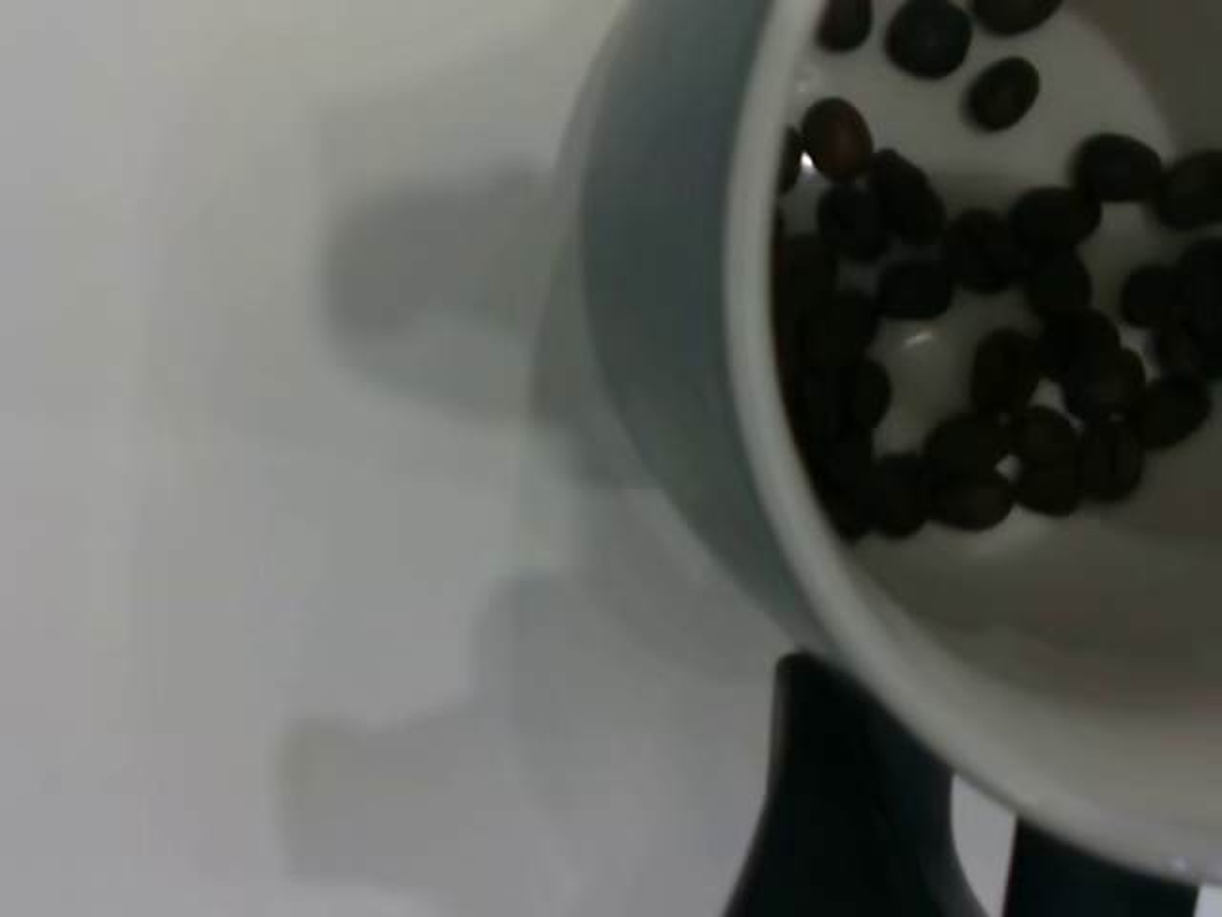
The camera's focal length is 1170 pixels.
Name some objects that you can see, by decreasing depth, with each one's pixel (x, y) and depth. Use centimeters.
1. dark coffee bean: [1041, 436], 17.3 cm
2. dark coffee bean: [1005, 371], 17.3 cm
3. dark coffee bean: [1058, 285], 17.0 cm
4. dark coffee bean: [909, 291], 16.9 cm
5. dark coffee bean: [1108, 167], 16.6 cm
6. dark coffee bean: [915, 211], 16.6 cm
7. dark coffee bean: [1007, 90], 16.4 cm
8. dark coffee bean: [837, 138], 16.4 cm

